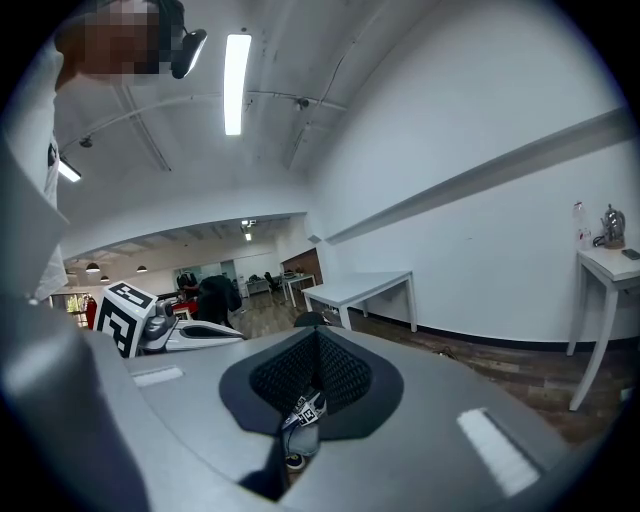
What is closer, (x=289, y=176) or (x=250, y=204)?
(x=250, y=204)

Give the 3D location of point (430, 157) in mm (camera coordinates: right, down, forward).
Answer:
(961, -822, 989)

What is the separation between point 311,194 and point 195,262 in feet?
16.44

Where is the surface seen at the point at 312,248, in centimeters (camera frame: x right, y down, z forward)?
(-15.9, -12.1, 393.6)

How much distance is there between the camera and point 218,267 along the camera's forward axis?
513.2 centimetres

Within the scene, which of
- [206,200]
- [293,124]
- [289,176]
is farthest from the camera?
[289,176]

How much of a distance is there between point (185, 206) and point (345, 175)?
111.91 inches

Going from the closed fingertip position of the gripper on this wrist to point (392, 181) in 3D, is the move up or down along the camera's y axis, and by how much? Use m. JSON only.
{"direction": "up", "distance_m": 0.813}

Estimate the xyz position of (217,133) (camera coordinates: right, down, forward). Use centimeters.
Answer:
(-163.8, -194.3, 178.3)

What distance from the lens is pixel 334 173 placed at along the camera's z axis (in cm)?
230.4

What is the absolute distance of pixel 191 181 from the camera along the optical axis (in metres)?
2.21

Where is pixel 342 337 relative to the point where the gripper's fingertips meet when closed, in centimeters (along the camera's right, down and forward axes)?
(2.3, 0.2, -1.6)

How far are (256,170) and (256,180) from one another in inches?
9.51

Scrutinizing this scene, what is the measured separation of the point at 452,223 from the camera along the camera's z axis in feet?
3.54

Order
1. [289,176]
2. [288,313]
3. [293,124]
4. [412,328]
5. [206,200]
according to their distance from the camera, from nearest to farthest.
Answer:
[412,328]
[293,124]
[206,200]
[289,176]
[288,313]

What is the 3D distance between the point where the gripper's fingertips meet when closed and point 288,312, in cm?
397.1

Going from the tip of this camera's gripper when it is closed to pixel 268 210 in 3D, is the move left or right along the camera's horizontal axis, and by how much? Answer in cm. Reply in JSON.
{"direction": "left", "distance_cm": 96.8}

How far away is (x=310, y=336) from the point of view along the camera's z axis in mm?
98

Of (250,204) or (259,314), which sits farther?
(259,314)

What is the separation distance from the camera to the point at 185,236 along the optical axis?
15.022 ft

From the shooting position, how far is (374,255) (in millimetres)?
2087

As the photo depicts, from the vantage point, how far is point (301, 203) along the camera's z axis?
309.8cm

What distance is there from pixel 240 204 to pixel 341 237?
2004 millimetres

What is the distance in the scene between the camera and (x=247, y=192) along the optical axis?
2654mm

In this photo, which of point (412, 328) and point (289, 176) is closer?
point (412, 328)

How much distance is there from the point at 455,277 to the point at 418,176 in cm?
100.1

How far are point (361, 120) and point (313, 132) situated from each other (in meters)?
0.92
